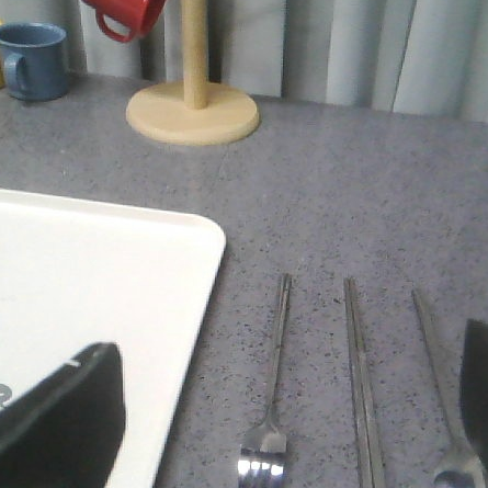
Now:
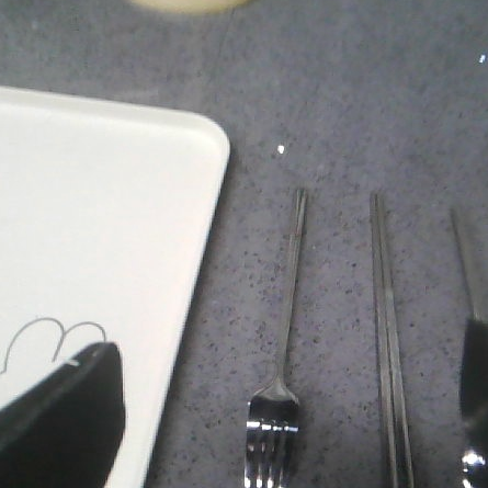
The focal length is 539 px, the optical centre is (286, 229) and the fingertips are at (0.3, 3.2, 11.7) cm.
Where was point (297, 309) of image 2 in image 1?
[283, 368]
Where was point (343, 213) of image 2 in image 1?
[321, 293]
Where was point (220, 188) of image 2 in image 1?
[217, 271]
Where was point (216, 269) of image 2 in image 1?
[212, 336]
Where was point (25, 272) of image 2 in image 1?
[46, 337]
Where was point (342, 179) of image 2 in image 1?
[320, 268]
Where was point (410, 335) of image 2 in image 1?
[381, 390]
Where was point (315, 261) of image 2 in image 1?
[298, 330]
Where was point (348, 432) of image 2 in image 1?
[329, 469]
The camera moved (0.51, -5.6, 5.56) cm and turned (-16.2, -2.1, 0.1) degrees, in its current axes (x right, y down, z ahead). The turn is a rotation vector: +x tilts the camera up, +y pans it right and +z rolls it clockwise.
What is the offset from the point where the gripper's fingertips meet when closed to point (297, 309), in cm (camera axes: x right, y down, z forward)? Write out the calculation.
Same point in image 1: (283, 368)
Lens distortion: small
Without the rotation = (283, 368) rotated by (16.2, 2.1, -0.1) degrees = (303, 213)
Parallax in y = 213 - 309 = -96 px
Pixels from centre = 213 - 229 = -16 px
Depth = (focal length * move down - pixels from centre * move ahead) / parallax = (539 * (-5.6) - (-16) * 5.56) / (-96) = (-3018.4 - (-88.96)) / (-96) = -2929.44 / (-96) = 30.5 cm
Right of the camera = (x - centre x) * depth / focal length = (297 - 286) * 30.5 / 539 = 0.6 cm
Down from the camera = (y - centre y) * depth / focal length = (309 - 229) * 30.5 / 539 = 4.5 cm
From the fingertips = (right, down, depth) - fingertips = (0.6, 4.5, 30.5) - (0.3, 3.2, 11.7) = (0.3, 1.3, 18.8) cm
Between the fingers? no
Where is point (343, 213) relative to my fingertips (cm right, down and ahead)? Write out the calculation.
Same point in image 1: (321, 293)
Lens distortion: small
Without the rotation = (321, 293) rotated by (16.2, 2.1, -0.1) degrees = (341, 139)
Parallax in y = 139 - 213 = -74 px
Pixels from centre = 139 - 229 = -90 px
Depth = (focal length * move down - pixels from centre * move ahead) / parallax = (539 * (-5.6) - (-90) * 5.56) / (-74) = (-3018.4 - (-500.4)) / (-74) = -2518 / (-74) = 34.0 cm
Right of the camera = (x - centre x) * depth / focal length = (343 - 286) * 34.0 / 539 = 3.6 cm
Down from the camera = (y - centre y) * depth / focal length = (213 - 229) * 34.0 / 539 = -1.0 cm
From the fingertips = (right, down, depth) - fingertips = (3.6, -1.0, 34.0) - (0.3, 3.2, 11.7) = (3.3, -4.2, 22.3) cm
Between the fingers? no
